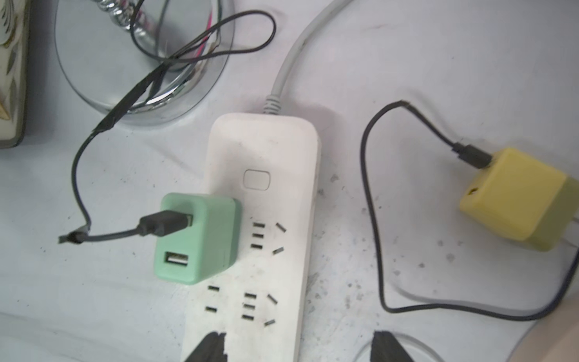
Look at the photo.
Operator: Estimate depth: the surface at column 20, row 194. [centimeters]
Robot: 25.2 cm
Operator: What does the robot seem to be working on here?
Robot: Plugging chargers into a power strip
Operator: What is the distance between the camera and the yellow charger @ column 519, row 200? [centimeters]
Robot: 13.8 cm
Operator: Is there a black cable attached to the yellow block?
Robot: Yes, a black cable is attached to it.
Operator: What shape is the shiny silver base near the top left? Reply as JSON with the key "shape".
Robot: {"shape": "round"}
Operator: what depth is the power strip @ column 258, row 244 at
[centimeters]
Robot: 16.6 cm
